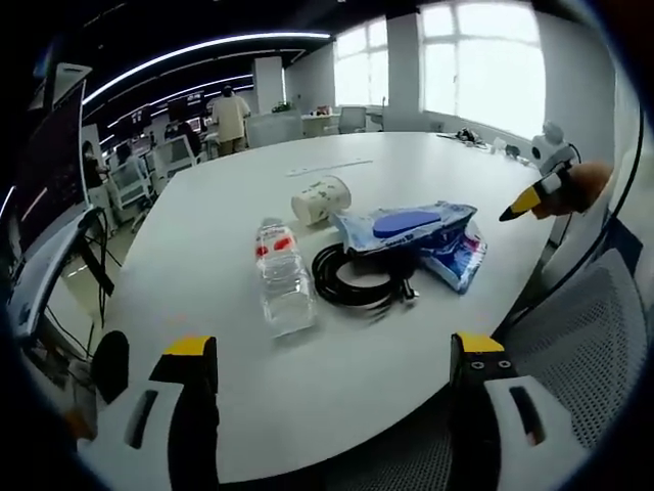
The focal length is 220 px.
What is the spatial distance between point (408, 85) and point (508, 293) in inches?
128.41

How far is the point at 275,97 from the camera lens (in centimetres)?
463.0

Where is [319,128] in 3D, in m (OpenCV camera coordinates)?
(-0.246, -1.931, 3.270)

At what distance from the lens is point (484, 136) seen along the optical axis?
179.6cm

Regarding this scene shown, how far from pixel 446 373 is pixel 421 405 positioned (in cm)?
3.9

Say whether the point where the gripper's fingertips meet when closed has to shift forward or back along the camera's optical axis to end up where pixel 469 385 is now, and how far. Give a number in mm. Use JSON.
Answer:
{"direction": "back", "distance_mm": 64}

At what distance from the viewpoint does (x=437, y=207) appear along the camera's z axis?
0.341 metres

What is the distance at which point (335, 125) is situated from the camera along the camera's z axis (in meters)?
3.237

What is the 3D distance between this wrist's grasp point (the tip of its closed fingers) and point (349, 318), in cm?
9.6

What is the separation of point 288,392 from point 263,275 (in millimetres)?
113

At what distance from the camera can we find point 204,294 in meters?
0.242

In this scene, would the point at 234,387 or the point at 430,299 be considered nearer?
the point at 234,387

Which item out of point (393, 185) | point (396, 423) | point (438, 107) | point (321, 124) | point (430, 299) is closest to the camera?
point (396, 423)

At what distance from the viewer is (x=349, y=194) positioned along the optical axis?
35.7 centimetres

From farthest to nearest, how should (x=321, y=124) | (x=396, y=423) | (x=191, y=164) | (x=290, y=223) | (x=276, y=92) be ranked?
1. (x=276, y=92)
2. (x=321, y=124)
3. (x=191, y=164)
4. (x=290, y=223)
5. (x=396, y=423)

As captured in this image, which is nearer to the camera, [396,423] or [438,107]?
[396,423]

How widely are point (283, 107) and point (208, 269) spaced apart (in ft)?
12.347

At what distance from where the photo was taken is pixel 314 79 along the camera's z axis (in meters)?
4.340

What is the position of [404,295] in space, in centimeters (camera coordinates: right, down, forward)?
(7.6, 5.6, 22.1)

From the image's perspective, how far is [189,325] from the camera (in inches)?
7.89

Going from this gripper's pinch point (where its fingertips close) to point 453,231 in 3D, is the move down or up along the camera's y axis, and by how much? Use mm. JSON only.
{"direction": "up", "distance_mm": 66}

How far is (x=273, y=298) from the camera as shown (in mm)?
185

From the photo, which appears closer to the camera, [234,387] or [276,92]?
[234,387]

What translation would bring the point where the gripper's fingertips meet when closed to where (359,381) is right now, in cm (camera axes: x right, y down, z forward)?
(2.4, 6.9, 3.5)

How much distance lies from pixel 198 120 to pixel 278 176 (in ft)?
10.214

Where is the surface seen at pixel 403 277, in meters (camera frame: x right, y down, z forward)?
(0.079, 0.039, 0.234)
